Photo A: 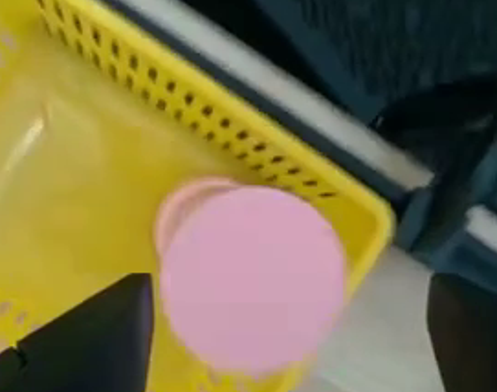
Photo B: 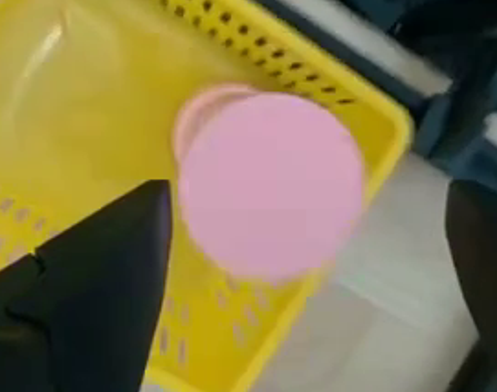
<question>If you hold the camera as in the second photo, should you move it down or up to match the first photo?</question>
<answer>up</answer>
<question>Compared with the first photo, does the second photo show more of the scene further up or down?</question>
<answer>down</answer>
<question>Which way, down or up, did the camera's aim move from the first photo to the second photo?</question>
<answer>down</answer>
